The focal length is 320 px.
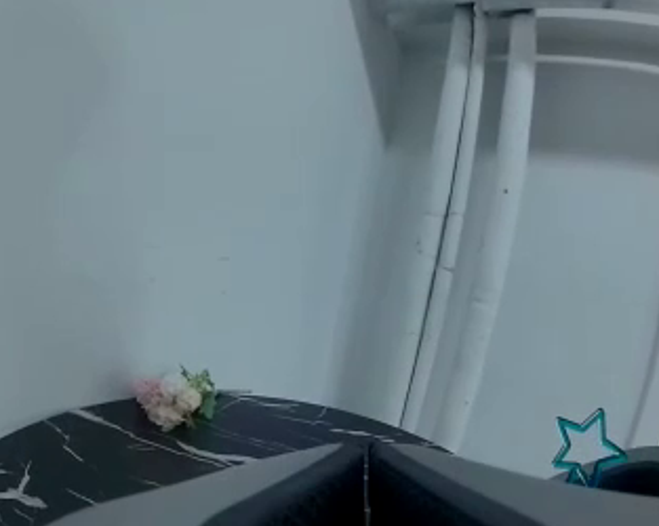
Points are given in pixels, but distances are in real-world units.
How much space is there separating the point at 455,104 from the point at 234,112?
2.218 feet

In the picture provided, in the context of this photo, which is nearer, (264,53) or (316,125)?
(264,53)

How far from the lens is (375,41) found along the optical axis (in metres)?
1.104

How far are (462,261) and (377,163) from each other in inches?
22.96

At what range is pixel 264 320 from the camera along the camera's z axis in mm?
860

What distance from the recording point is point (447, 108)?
3.066 ft

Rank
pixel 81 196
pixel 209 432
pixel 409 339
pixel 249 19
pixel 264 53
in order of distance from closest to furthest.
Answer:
pixel 81 196 → pixel 209 432 → pixel 249 19 → pixel 264 53 → pixel 409 339

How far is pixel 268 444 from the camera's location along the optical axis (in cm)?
51.9

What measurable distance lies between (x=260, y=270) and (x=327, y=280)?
12.50 inches

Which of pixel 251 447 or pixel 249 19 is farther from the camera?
pixel 249 19

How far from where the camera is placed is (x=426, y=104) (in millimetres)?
1222

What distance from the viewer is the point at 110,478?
34.4cm

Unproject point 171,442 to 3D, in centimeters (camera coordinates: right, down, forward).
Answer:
(-27.4, 29.7, 46.7)

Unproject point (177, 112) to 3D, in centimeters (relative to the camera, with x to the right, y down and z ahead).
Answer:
(-29.8, -29.5, 57.8)

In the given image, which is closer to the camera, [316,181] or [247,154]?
[247,154]

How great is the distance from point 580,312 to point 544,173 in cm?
49.8

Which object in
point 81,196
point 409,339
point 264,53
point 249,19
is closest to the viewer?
point 81,196

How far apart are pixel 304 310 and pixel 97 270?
2.010 ft

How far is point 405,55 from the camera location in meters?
1.308

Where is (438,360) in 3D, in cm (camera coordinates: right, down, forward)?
(32.6, 29.3, 88.4)

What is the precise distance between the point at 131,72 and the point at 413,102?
1093 millimetres

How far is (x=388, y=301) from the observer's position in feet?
3.885

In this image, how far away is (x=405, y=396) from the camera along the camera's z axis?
90.5 cm
